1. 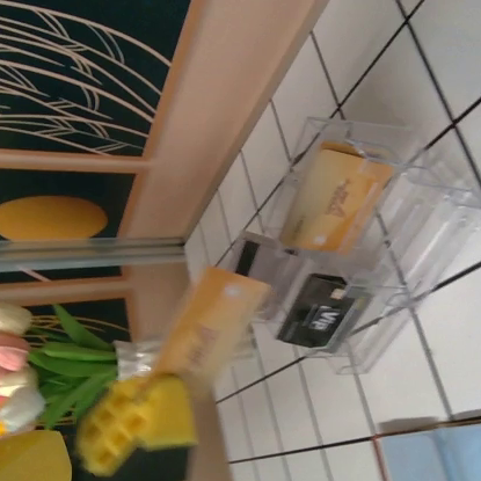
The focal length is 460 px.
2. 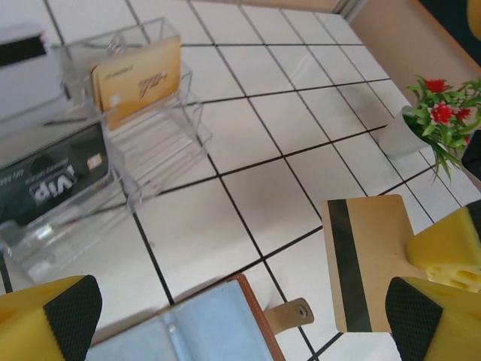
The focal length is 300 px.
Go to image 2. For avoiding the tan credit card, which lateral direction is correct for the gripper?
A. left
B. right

B

